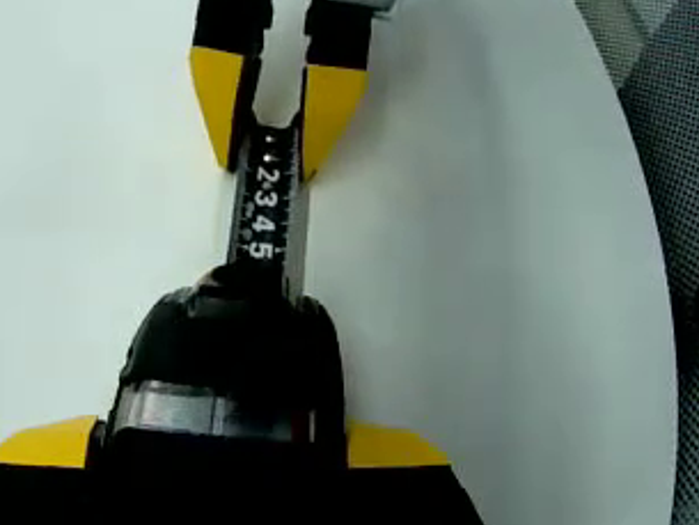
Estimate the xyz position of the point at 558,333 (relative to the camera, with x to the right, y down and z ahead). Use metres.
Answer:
(0.091, 0.032, 0.193)

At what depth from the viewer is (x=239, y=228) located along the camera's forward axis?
0.17 metres

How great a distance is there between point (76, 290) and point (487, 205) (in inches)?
6.87

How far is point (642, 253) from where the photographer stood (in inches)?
8.50

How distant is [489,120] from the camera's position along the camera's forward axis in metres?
0.23

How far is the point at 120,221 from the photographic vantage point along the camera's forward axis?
0.18 meters

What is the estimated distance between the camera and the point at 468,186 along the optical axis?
210 millimetres

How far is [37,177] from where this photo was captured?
0.18 m

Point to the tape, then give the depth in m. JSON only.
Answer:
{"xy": [225, 388], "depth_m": 0.076}

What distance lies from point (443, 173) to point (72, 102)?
177 mm

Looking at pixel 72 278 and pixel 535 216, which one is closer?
pixel 72 278

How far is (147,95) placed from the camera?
200mm

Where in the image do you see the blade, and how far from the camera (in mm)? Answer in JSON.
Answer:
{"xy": [264, 218], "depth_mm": 175}

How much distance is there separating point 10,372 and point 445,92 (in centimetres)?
23.2

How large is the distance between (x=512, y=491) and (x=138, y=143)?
213 mm

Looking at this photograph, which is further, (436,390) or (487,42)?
(487,42)

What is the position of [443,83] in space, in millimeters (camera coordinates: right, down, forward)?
(51, -87, 230)

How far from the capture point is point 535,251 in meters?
0.20

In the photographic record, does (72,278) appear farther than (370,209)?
No
